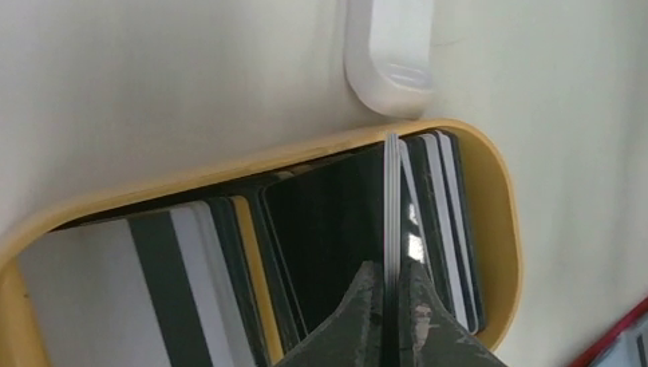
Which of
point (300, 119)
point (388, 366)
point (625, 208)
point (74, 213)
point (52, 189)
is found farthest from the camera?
point (625, 208)

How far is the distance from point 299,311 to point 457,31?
0.15 metres

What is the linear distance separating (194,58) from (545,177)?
0.629ft

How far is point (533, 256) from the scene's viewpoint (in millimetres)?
300

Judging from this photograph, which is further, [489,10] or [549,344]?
[549,344]

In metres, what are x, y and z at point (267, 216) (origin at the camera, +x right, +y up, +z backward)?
(-0.017, -0.010, -0.187)

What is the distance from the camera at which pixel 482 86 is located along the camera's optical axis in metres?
0.28

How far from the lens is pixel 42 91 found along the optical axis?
19.2cm

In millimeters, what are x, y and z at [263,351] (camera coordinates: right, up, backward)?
(-19, -54, -188)

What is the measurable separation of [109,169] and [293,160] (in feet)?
0.21

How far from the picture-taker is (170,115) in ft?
0.69

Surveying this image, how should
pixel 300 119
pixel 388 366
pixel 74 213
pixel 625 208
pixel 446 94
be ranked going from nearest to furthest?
1. pixel 388 366
2. pixel 74 213
3. pixel 300 119
4. pixel 446 94
5. pixel 625 208

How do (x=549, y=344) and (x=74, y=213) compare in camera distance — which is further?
(x=549, y=344)

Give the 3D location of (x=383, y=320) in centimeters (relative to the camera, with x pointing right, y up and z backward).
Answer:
(1.1, -2.4, -10.0)

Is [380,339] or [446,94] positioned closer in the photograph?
[380,339]

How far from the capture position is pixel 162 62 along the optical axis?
8.18 inches

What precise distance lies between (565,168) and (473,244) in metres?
0.11

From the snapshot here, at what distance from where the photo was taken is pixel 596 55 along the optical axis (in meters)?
0.32

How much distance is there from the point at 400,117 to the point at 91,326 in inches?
5.14

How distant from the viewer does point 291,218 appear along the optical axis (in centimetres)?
19.1

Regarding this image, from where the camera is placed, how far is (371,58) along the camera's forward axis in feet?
0.73

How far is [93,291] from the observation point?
0.18 m

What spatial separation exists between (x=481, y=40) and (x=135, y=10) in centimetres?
15.6
